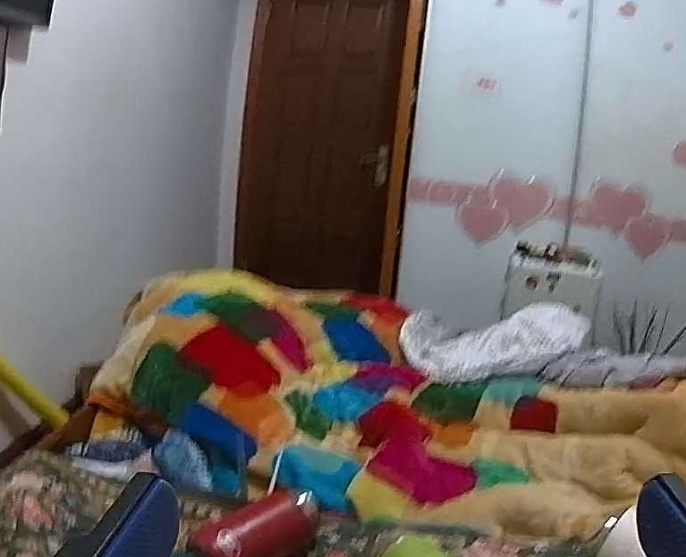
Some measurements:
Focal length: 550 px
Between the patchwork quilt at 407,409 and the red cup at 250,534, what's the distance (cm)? 48cm
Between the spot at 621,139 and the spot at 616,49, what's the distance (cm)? 40cm
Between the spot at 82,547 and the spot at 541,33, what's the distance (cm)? 242cm
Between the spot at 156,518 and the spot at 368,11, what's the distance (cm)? 300cm
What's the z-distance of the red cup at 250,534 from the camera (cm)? 44cm
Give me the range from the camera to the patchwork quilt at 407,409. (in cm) 88cm
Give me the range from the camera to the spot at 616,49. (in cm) 200cm
